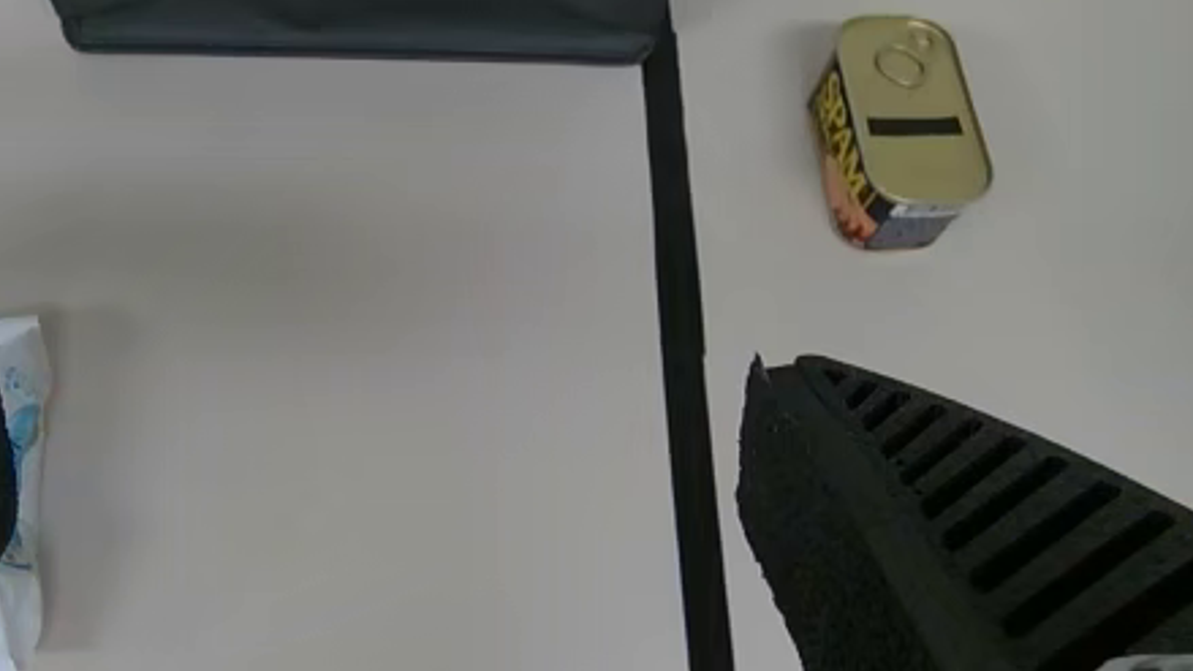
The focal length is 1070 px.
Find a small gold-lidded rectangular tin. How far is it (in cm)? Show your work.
Pixel: (895, 118)
Opposite edges: (868, 18), (924, 245)
Size in pixels = sqrt((924 - 868)^2 + (245 - 18)^2) = 234 px
True size: about 10.7 cm
Depth = focal length * true size / size in pixels = 1070 * 10.7 / 234 = 48.9 cm
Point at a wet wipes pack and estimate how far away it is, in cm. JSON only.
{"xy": [1, 634], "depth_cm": 40.1}
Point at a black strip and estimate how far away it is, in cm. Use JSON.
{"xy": [664, 120], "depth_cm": 51.6}
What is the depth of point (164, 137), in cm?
50.7
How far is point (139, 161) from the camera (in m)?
0.502
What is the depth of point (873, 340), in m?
0.471
